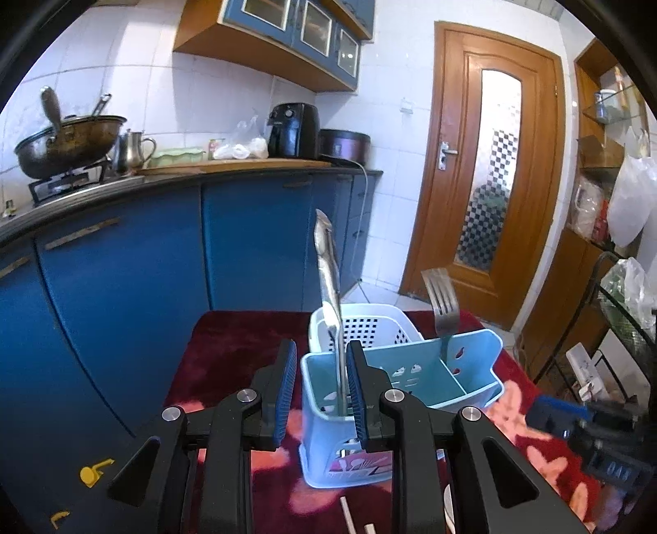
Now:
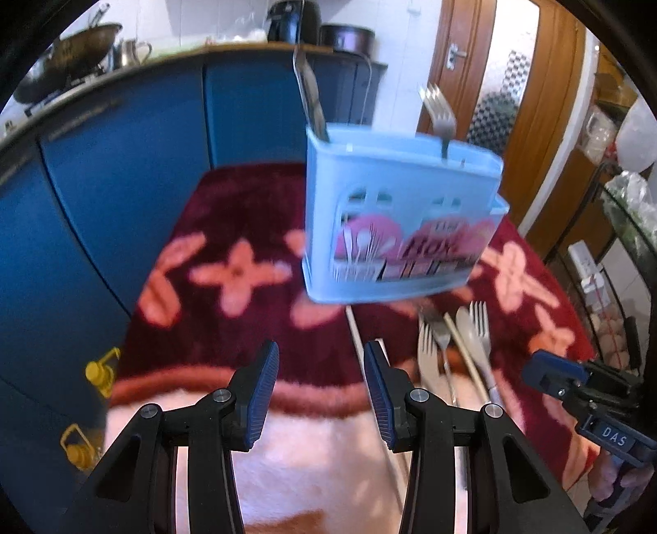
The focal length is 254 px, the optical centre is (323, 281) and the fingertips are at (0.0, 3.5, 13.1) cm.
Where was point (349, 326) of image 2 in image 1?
[343, 513]
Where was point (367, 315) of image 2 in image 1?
[360, 502]
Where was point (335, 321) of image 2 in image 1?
[330, 509]
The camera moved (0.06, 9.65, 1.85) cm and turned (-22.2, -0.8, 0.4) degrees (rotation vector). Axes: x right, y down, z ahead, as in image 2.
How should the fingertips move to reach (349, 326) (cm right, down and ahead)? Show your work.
In image 1: (343, 513)
Lens distortion: too large to triangulate
Depth by eye ~ 21.1 cm
Right of the camera = (x - centre x) * depth / focal length = (349 - 323) * 21.1 / 254 = 2.2 cm
Down from the camera = (y - centre y) * depth / focal length = (326 - 281) * 21.1 / 254 = 3.7 cm
Offset = (right, down, depth) - fingertips = (2.2, 3.7, 21.1) - (0.0, 3.5, 13.1) = (2.2, 0.2, 8.0) cm
Between the fingers? no
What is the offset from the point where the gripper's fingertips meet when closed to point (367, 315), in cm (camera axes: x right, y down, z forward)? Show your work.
In image 1: (360, 502)
Lens distortion: too large to triangulate
Depth by eye ~ 22.1 cm
Right of the camera = (x - centre x) * depth / focal length = (367 - 323) * 22.1 / 254 = 3.8 cm
Down from the camera = (y - centre y) * depth / focal length = (315 - 281) * 22.1 / 254 = 3.0 cm
Offset = (right, down, depth) - fingertips = (3.8, 3.0, 22.1) - (0.0, 3.5, 13.1) = (3.8, -0.5, 9.0) cm
Between the fingers? no
